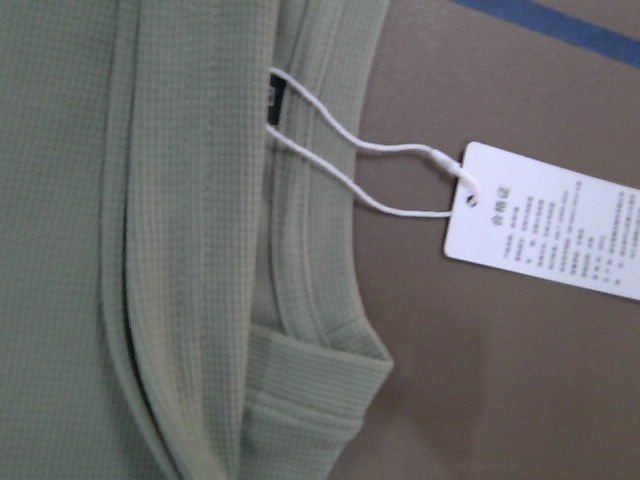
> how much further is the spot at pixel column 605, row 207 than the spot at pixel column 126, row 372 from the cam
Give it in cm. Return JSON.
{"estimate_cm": 3.9}
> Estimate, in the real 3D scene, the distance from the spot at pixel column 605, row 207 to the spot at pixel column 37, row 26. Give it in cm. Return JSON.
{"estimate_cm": 19.5}
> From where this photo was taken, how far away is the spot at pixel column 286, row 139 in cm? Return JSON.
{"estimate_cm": 14.1}
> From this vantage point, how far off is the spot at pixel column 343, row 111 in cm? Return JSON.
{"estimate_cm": 14.9}
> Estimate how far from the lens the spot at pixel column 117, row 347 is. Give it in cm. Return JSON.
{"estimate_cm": 13.1}
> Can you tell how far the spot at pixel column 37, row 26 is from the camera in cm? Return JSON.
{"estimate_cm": 12.9}
